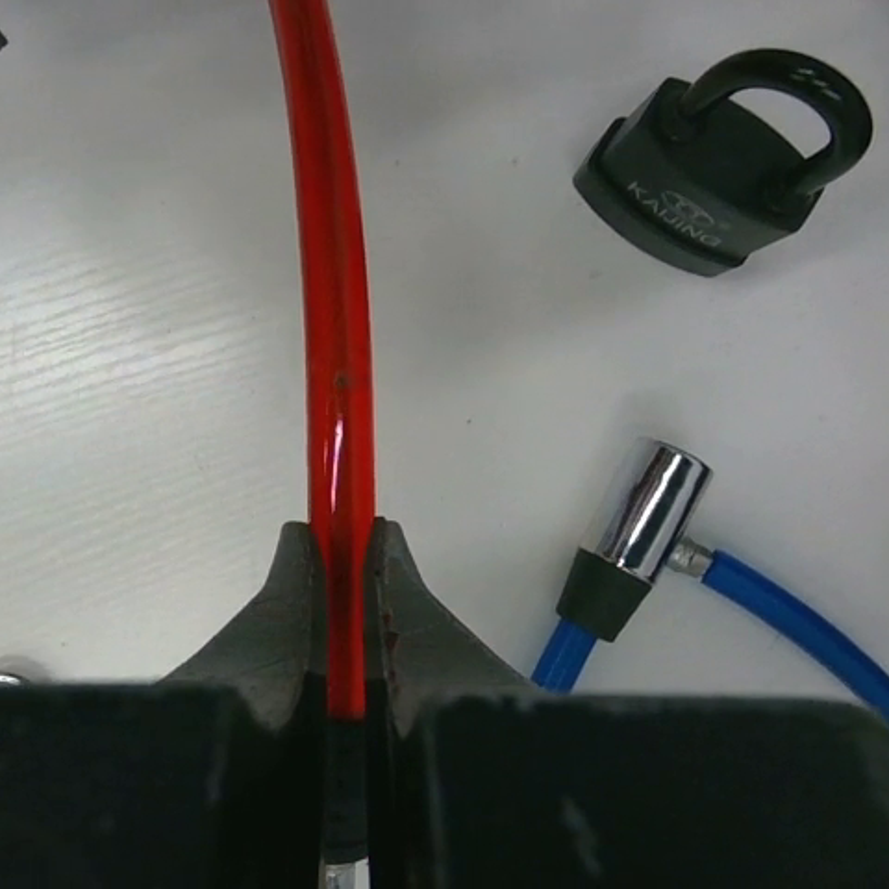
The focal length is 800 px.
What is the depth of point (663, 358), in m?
0.26
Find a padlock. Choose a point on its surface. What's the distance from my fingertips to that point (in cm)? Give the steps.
Where the fingertips would meet: pixel (350, 537), depth ≈ 15.0 cm
Padlock: pixel (699, 184), depth ≈ 21.1 cm
Forward = object depth - fingertip depth = 21.1 - 15.0 = 6.1 cm
Right of the fingertips ≈ 9.2 cm
Down from the fingertips ≈ -8.6 cm
Distance = √(forward² + right² + down²) = √(6.1² + 9.2² + (-8.6)²) = 14.0 cm
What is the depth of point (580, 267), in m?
0.26
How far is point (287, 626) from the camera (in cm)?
9.3
